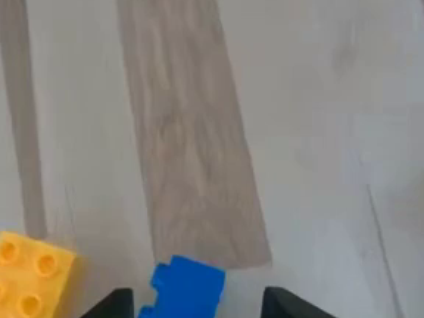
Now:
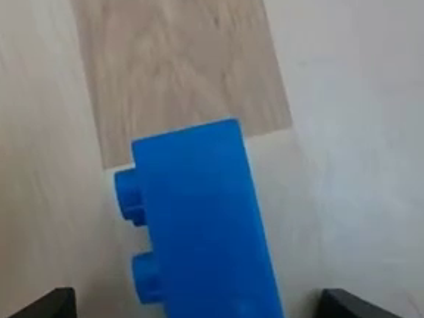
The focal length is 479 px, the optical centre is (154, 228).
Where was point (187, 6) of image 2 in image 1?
[211, 188]
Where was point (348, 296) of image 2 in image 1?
on the gripper
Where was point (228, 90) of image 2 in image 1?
[233, 239]
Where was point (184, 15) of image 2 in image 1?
[209, 193]
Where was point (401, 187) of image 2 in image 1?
[334, 302]
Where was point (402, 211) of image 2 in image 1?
out of view
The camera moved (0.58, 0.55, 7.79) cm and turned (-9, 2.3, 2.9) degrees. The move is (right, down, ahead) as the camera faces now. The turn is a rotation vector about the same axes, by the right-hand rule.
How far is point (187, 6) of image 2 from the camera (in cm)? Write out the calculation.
Same point in image 1: (211, 188)
Lens distortion: small
Without the rotation = (211, 188) rotated by (9, -2.3, -2.9) degrees = (189, 108)
Shift in y = 108 - 6 = 102 px
Pixels from centre = 108 - 228 = -120 px
Depth = (focal length * move down - pixels from centre * move ahead) / shift = (479 * 0.55 - (-120) * 7.79) / 102 = (263.45 - (-934.8)) / 102 = 1198.25 / 102 = 11.7 cm
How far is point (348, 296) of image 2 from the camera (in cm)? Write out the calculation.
Same point in image 1: it moves with the camera, so can't triangulate
Depth ≈ 10.0 cm
